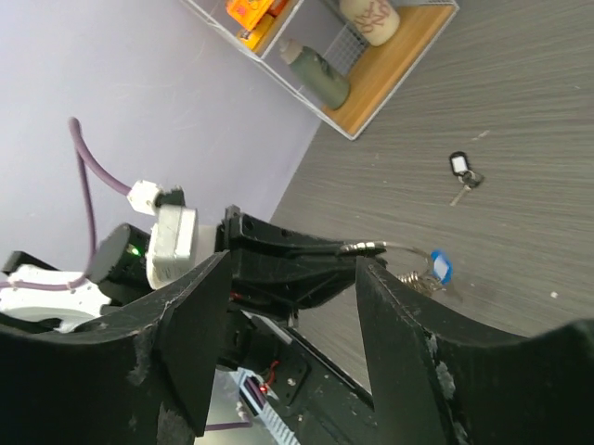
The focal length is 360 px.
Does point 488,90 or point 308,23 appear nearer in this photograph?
point 488,90

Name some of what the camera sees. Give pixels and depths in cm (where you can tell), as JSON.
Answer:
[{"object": "white wire shelf", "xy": [408, 65]}, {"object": "blue-tagged key", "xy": [440, 266], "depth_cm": 42.2}, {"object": "dark tag", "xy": [459, 167], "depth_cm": 48.8}]

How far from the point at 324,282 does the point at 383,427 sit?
19.8 centimetres

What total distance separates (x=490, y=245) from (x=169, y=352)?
418 mm

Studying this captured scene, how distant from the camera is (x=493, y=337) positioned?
6.8 cm

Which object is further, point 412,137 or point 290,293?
point 412,137

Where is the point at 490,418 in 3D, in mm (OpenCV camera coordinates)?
(29, 29, 54)

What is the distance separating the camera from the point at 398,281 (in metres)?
0.114

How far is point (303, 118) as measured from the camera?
2.975 feet

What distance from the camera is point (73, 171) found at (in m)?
0.683

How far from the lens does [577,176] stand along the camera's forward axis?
0.377 metres

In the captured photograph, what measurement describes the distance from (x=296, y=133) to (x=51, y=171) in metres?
0.528

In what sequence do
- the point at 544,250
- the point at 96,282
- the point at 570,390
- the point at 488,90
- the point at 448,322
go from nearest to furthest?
the point at 570,390 → the point at 448,322 → the point at 96,282 → the point at 544,250 → the point at 488,90

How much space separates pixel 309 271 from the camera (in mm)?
284

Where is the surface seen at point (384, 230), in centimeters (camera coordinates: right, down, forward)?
(13.0, 1.2, 55.0)

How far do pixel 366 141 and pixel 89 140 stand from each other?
20.71 inches

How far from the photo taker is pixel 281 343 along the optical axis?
596 mm

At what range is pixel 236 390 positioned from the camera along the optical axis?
64.8 cm
